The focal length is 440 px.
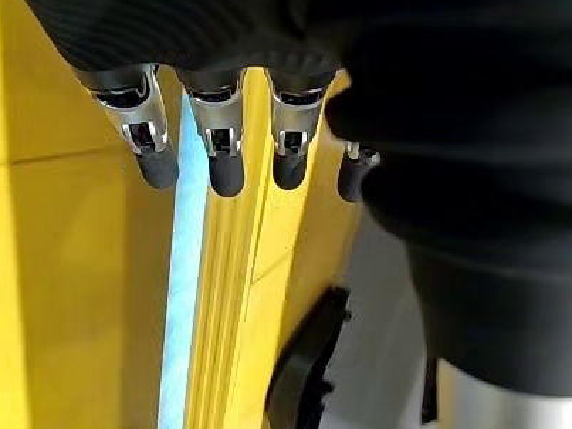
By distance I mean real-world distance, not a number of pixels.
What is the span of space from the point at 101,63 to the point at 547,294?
0.095 metres

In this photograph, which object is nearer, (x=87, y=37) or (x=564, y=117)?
(x=564, y=117)

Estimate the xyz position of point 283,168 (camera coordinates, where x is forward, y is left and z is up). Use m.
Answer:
(0.195, 0.002, 0.019)

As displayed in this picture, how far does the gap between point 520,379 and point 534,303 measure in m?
0.013

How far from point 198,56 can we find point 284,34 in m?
0.024

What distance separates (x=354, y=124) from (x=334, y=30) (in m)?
0.013

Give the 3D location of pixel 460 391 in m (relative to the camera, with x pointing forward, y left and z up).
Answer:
(0.070, -0.028, -0.028)

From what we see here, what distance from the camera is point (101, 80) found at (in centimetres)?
11.3

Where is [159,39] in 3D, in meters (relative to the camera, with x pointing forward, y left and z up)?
(0.091, 0.025, 0.034)

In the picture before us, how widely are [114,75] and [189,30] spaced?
1.36 inches

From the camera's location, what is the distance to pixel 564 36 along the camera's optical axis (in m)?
0.049

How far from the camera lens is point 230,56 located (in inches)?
3.69

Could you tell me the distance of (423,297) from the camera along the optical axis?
7.1cm

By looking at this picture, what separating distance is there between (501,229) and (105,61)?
8.6cm

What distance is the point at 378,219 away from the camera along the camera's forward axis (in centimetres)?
7.3

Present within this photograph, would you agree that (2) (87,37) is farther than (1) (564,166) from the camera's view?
Yes

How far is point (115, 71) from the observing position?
0.109 m

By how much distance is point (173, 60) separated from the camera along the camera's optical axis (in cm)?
9.7

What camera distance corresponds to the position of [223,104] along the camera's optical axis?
0.510ft

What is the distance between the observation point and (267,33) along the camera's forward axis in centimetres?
8.4
